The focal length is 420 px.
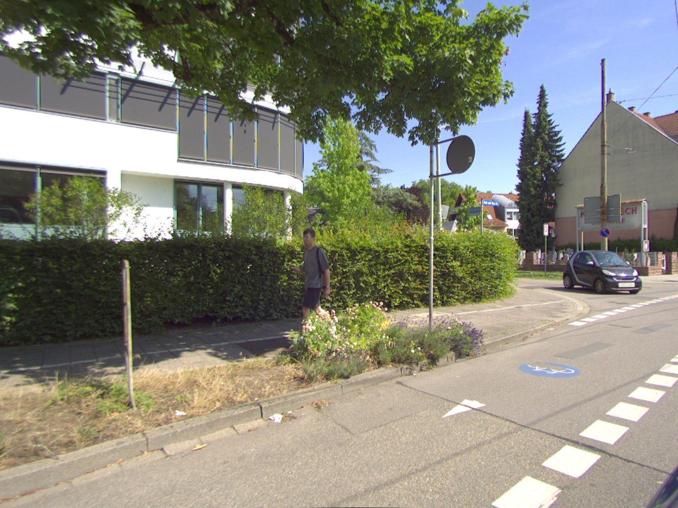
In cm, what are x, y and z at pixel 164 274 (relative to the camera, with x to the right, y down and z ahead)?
(-310, 34, 767)

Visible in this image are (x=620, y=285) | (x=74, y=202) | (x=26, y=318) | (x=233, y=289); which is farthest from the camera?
(x=620, y=285)

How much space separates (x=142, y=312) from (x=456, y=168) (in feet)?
19.4

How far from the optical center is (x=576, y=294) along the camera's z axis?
14.3 m

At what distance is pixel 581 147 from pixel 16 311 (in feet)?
160

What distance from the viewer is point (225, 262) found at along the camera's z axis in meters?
8.06

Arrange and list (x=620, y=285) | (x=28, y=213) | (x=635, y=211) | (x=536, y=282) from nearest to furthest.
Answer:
(x=28, y=213), (x=620, y=285), (x=536, y=282), (x=635, y=211)

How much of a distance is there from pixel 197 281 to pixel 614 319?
28.7 ft

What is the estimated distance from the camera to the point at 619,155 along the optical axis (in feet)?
130

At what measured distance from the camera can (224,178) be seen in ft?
53.2

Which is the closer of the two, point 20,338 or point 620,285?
point 20,338

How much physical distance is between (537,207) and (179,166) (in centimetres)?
3997

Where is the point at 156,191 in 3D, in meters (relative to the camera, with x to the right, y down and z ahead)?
(-6.64, -2.21, 15.65)

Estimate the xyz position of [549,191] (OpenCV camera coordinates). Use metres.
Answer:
(22.99, -6.55, 44.63)

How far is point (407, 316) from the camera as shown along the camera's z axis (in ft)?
30.4

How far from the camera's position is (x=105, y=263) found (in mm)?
6955

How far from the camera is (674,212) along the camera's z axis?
117 feet

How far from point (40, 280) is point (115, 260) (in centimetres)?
102

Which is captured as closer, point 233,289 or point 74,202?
point 233,289

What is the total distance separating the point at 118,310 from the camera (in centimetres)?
711

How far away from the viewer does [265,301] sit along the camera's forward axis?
28.1ft

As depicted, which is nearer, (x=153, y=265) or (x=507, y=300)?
(x=153, y=265)

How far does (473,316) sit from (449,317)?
62 centimetres
